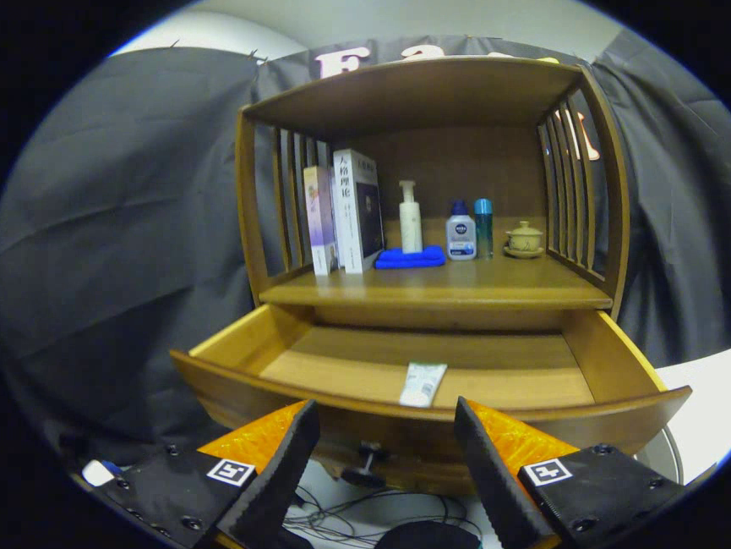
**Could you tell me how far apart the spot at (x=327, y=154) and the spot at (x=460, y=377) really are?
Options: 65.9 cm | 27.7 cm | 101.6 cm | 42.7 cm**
65.9 cm

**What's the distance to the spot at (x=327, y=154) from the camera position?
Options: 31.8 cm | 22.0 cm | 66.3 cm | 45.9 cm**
66.3 cm

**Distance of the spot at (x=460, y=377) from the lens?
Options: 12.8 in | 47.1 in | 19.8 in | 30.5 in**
12.8 in

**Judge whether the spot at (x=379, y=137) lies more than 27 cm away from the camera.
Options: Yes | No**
Yes

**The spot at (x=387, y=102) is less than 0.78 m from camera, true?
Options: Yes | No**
Yes

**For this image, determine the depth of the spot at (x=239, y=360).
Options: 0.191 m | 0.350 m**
0.350 m

